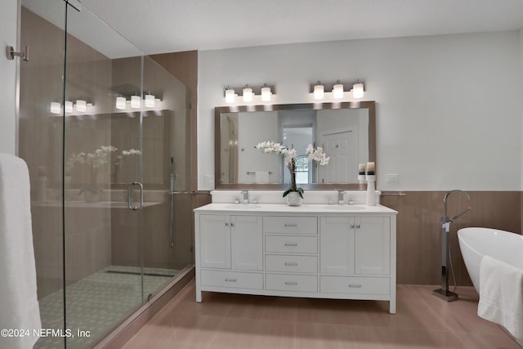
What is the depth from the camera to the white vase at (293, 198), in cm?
272.1
